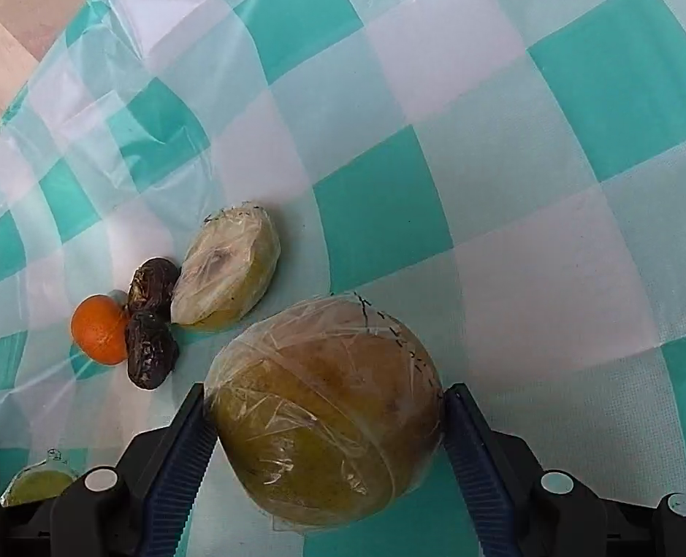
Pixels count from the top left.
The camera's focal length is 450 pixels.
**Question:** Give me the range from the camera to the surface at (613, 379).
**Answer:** About 10.3 cm

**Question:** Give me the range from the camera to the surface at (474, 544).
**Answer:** About 9.8 cm

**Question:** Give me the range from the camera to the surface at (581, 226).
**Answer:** About 12.8 cm

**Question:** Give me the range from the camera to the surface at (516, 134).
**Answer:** About 14.6 cm

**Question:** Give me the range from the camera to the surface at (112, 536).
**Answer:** About 6.1 cm

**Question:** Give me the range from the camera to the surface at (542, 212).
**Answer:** About 13.8 cm

